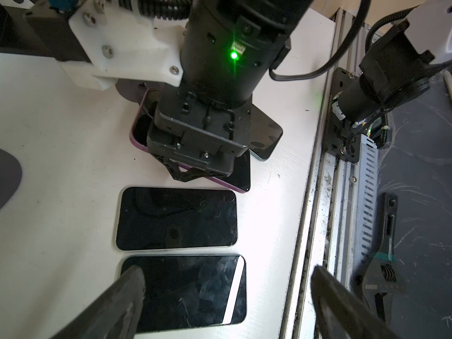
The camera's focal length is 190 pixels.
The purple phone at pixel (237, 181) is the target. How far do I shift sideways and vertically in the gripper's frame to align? right by 0.013 metres, down by 0.028 metres
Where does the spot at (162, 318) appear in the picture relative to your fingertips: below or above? below
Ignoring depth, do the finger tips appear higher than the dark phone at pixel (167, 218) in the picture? no
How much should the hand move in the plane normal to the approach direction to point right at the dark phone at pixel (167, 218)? left by 0.074 metres, down by 0.069 metres
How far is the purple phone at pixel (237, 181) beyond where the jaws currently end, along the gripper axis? 0.137 metres
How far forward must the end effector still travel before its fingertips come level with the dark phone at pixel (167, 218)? 0.125 metres
